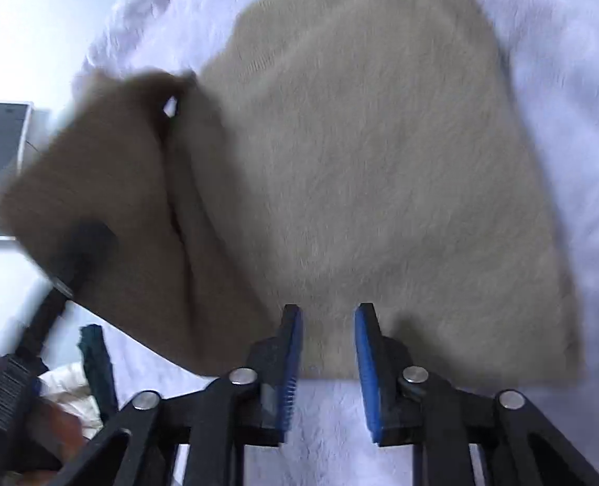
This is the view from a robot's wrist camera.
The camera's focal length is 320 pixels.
Looking through the camera, the surface at (x=379, y=294) is about 136 mm away.
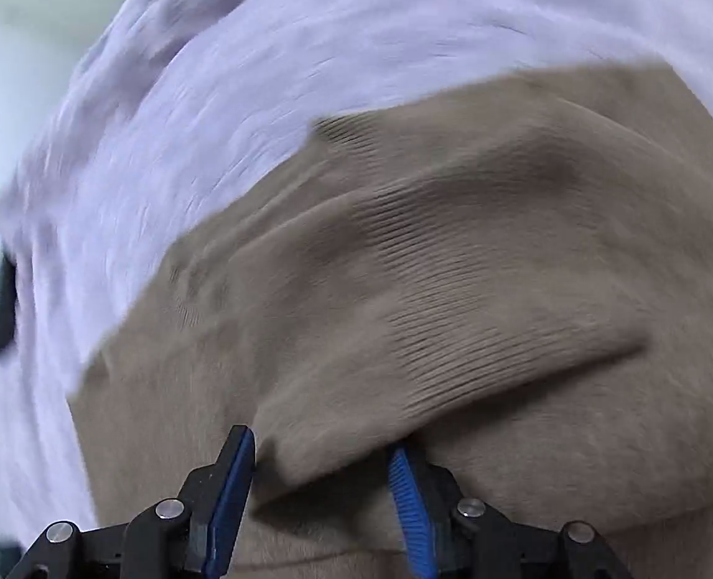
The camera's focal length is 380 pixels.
Looking through the camera, the surface at (x=498, y=397) is about 92 mm away.
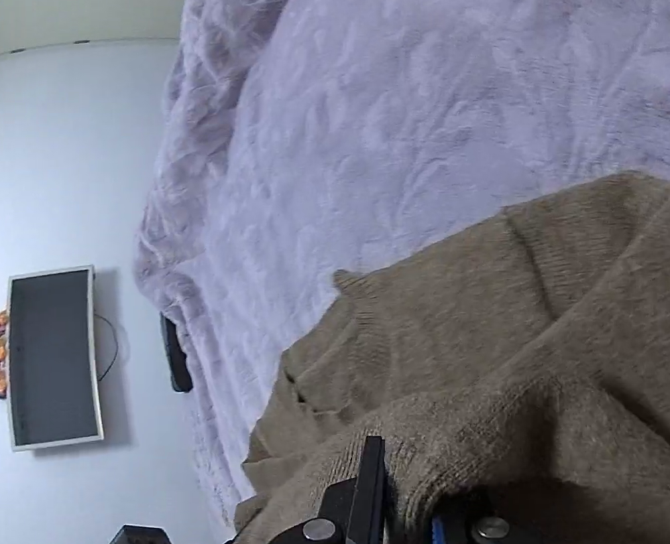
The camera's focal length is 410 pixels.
Looking through the camera, the surface at (x=253, y=44) is about 469 mm away.
